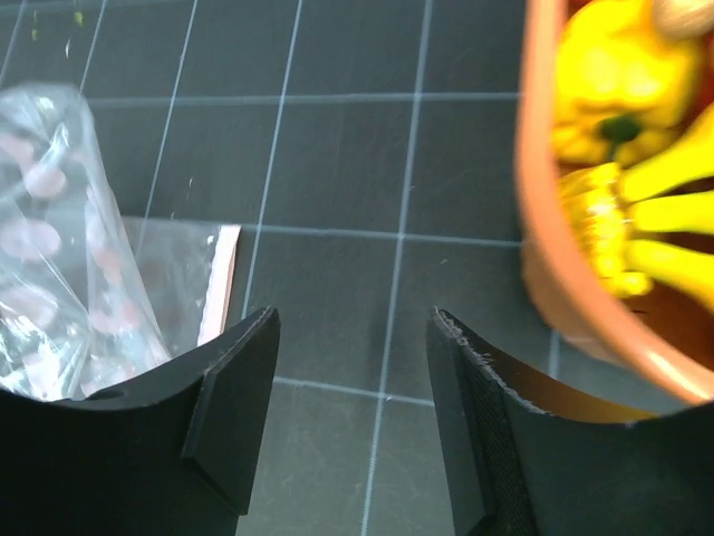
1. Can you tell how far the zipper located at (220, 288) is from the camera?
approx. 12.9 inches
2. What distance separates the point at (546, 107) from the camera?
approx. 5.1 inches
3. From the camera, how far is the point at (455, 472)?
approx. 4.1 inches
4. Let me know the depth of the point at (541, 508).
approx. 2.4 inches
